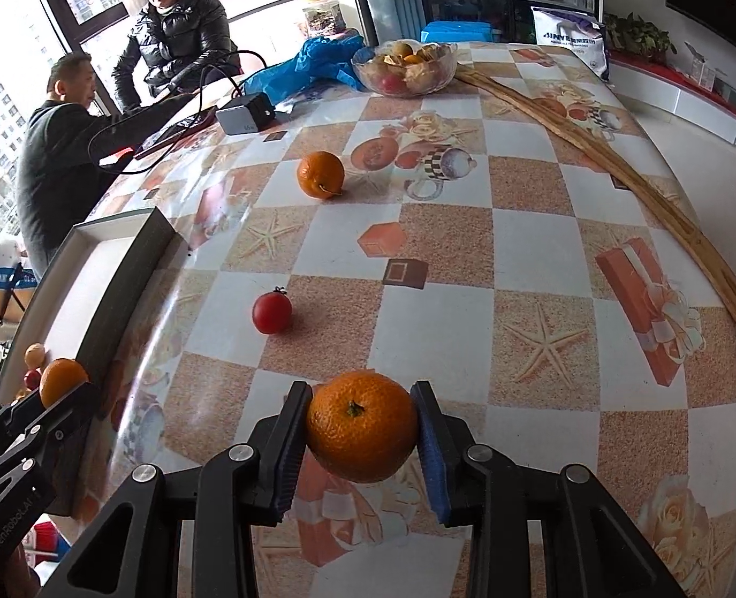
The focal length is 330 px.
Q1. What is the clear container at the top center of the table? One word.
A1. Bowl

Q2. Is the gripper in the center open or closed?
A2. Partly open, gripping a fruit

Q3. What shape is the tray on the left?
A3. The tray is rectangular.

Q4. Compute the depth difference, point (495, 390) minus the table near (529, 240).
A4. approx. -4.1 cm

